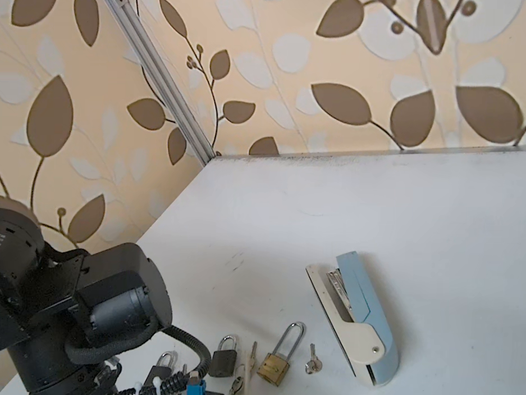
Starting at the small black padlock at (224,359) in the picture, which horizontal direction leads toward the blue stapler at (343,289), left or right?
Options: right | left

right

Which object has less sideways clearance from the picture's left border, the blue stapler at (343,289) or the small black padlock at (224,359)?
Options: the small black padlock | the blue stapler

the small black padlock

